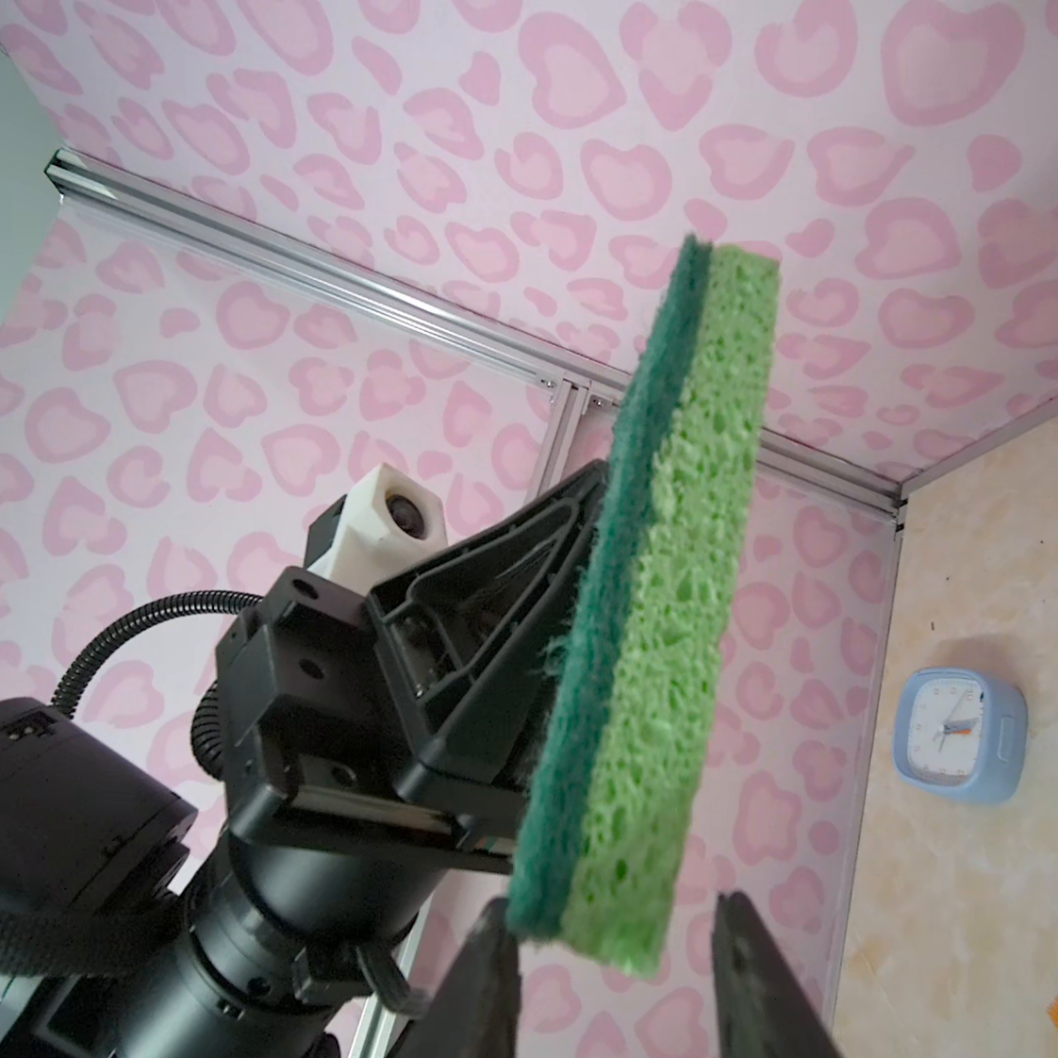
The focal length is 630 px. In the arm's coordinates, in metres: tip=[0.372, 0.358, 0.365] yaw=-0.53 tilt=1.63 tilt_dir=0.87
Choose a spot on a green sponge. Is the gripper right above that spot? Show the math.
Green sponge: at (614, 784)
Going straight down, the gripper lands: right of the image
Error right in the image ~ 0.021 m (as if seen from straight overhead; perspective puts the point's pixel left of the landing spot)
Error up in the image ~ 0.002 m
Image right, in the arm's axes = (cos(yaw), sin(yaw)) = (cos(-0.53), sin(-0.53)) = (0.863, -0.506)
Image up, in the arm's axes = (-sin(yaw), cos(yaw)) = (0.506, 0.863)
Move = error right * image right + error up * image up = 0.021 * (0.863, -0.506) + 0.002 * (0.506, 0.863) = (0.019, -0.009) m
Goal = tip + move = (0.372, 0.358) + (0.019, -0.009) = (0.391, 0.349) m
Distance to move = sqrt(0.019**2 + (-0.009)**2) = 0.021 m
Lined up (within 0.02 m)? 0.021 >= 0.02, so no
